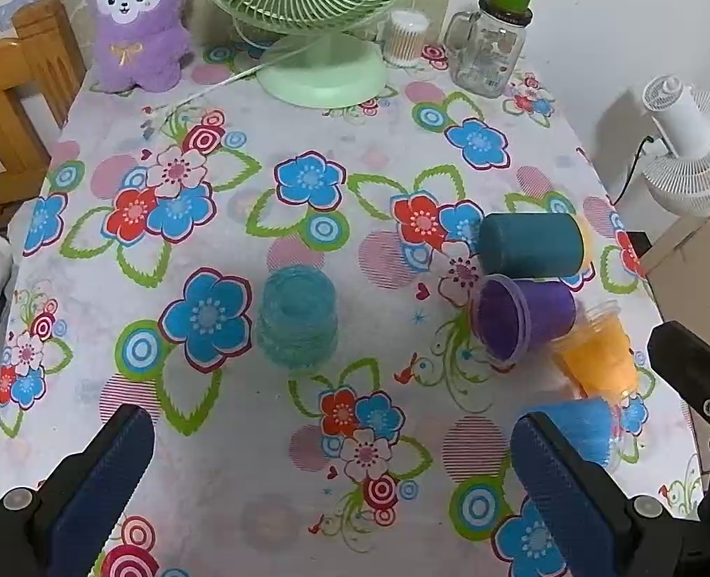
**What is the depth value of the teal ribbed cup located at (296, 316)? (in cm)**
29.0 cm

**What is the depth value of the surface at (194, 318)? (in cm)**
36.0 cm

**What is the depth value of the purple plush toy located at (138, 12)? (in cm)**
39.3 cm

